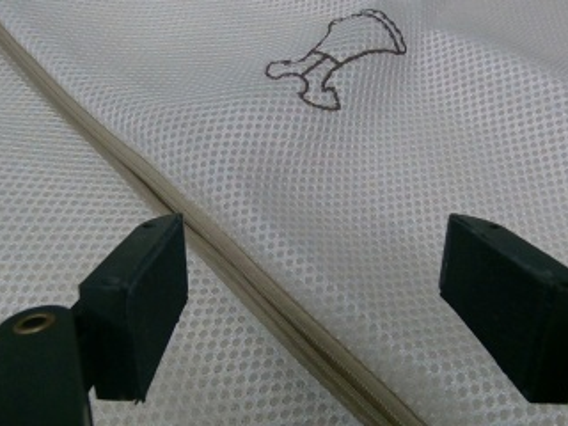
Report the depth value at the spot at (496,112).
Answer: 189 mm
The spot at (361,407): how much farther than the spot at (517,247)?
Answer: 49 mm
How far from the spot at (517,247) is the spot at (55,316)?
Answer: 88 mm
Tell me how far into the scene the spot at (55,316) sits, measured from the camera.
Answer: 63 mm
